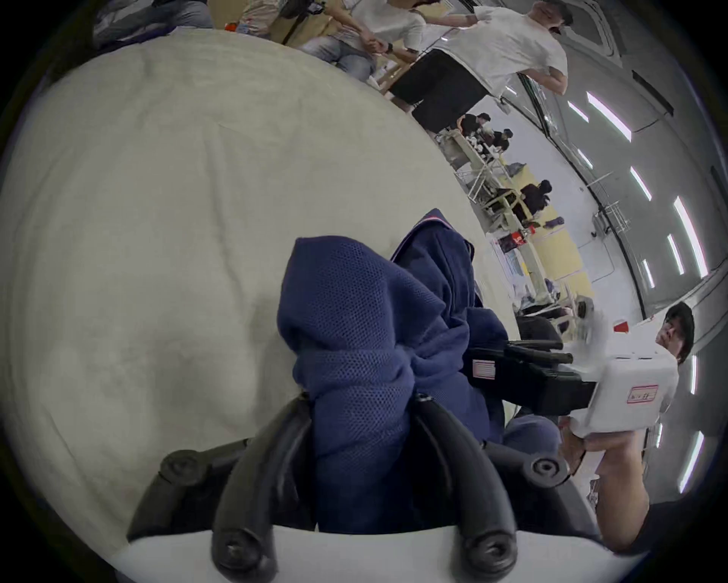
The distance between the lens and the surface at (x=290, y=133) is 20.0 centimeters.
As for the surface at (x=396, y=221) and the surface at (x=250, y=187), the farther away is the surface at (x=396, y=221).
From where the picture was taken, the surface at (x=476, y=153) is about 287.9 centimeters away.
